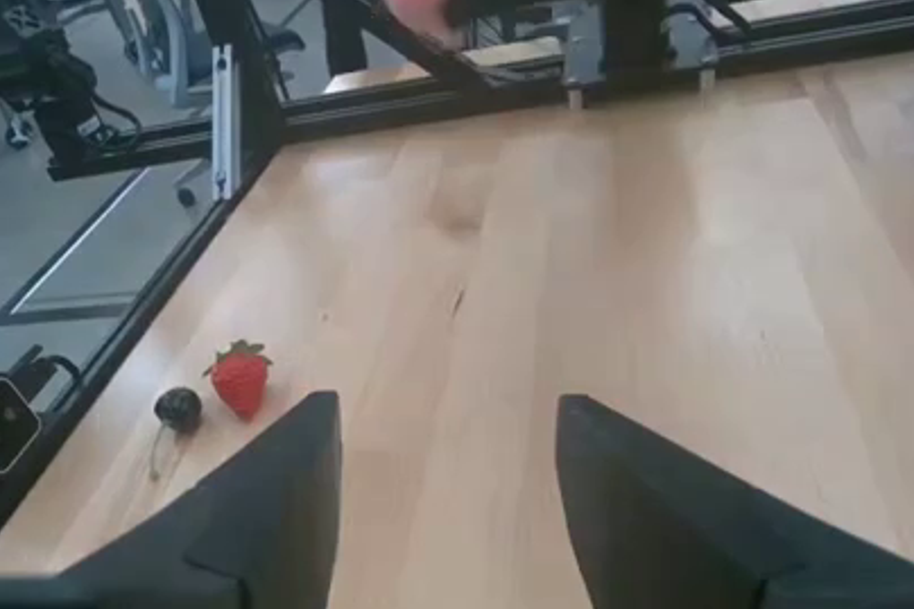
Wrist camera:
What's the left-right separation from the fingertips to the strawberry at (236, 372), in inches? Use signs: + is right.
-4
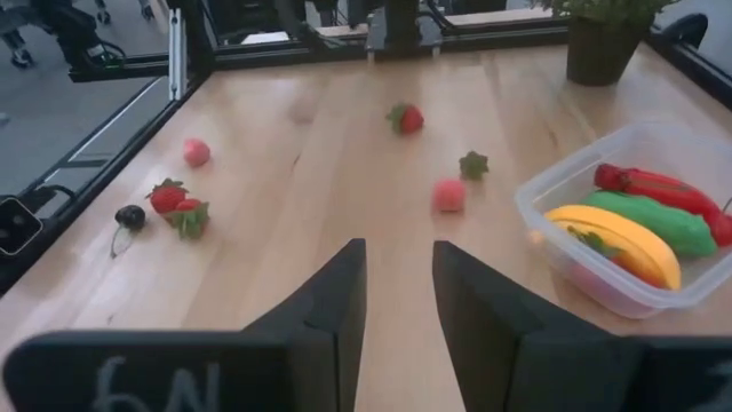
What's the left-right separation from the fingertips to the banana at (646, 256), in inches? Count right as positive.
+7
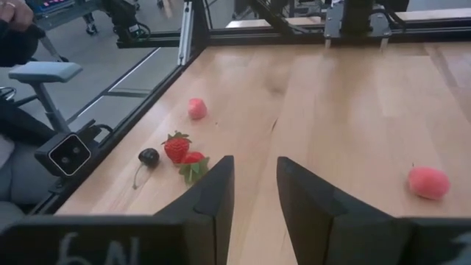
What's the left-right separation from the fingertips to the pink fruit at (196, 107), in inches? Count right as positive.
-3
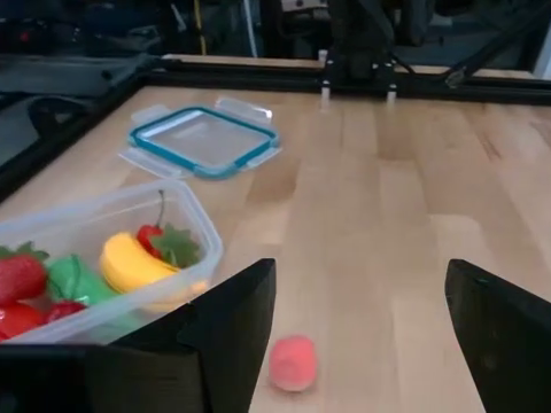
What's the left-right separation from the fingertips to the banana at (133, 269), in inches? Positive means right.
-6
